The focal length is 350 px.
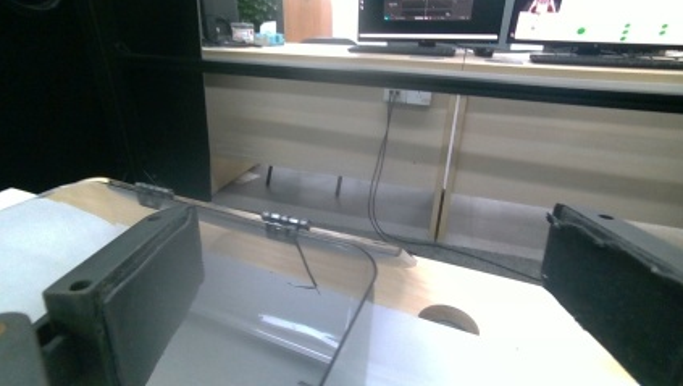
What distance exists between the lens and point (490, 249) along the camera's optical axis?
1.487 meters

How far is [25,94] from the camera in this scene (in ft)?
3.642

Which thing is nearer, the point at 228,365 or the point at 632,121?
the point at 228,365

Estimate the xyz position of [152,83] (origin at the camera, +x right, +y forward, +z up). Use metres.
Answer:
(-0.664, 1.223, 0.387)

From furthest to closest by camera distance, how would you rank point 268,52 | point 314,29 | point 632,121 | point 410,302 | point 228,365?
1. point 314,29
2. point 268,52
3. point 632,121
4. point 410,302
5. point 228,365

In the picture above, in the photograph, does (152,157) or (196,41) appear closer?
(196,41)

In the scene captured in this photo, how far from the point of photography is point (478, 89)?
33.87 inches

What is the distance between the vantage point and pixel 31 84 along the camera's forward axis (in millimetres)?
1120

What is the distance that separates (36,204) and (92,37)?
103.6cm

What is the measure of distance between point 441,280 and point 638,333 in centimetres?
28.4

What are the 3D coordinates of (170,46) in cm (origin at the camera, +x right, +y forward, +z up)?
(-56.3, 114.4, 48.5)

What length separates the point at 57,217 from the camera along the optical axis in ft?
1.268

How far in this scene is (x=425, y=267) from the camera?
14.04 inches

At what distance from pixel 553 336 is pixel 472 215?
1517 mm

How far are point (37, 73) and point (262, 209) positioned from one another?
991 mm

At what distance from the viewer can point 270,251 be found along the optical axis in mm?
216

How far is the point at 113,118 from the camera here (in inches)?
51.04

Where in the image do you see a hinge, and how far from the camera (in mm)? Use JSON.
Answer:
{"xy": [284, 222], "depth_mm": 204}
